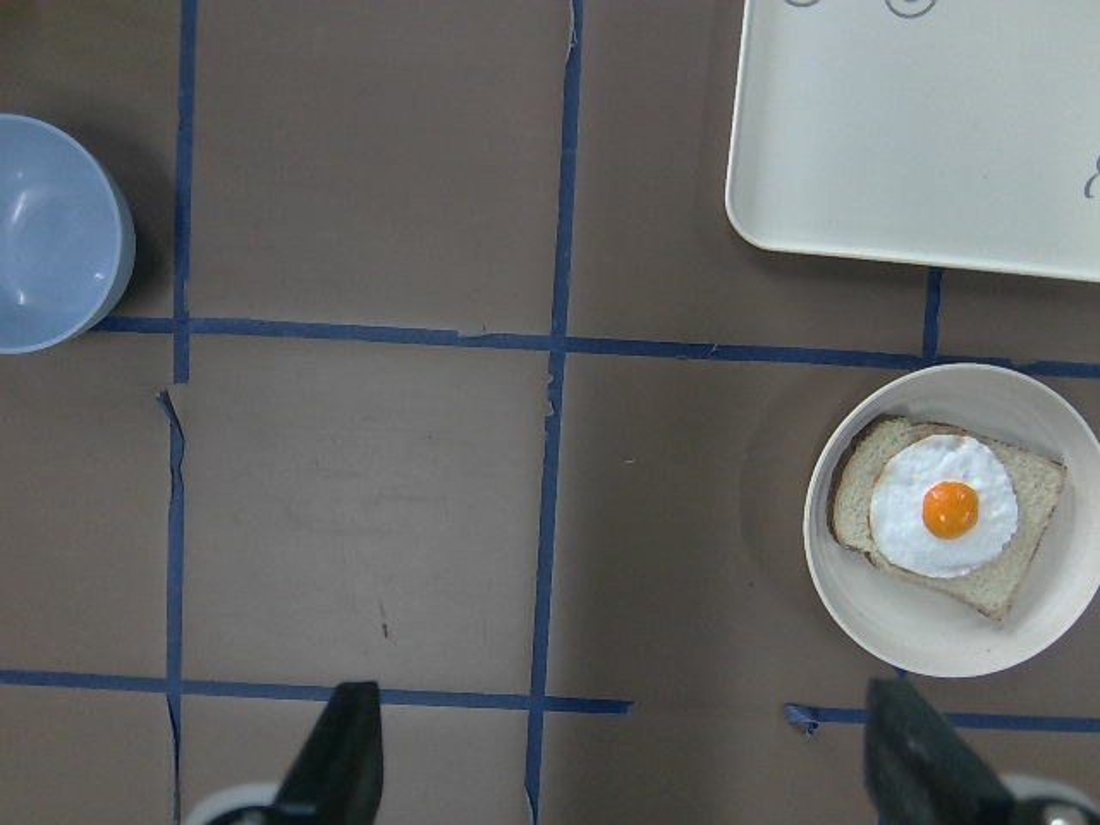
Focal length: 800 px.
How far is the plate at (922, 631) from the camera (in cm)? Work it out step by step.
Real size ≈ 20.0 cm
Edges: (951, 365), (951, 676)
Size in pixels = 676 - 365 = 311 px
Depth = focal length * real size / size in pixels = 800 * 20.0 / 311 = 51.4 cm
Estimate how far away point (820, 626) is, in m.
0.53
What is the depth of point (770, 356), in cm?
51.6
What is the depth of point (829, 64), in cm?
50.1
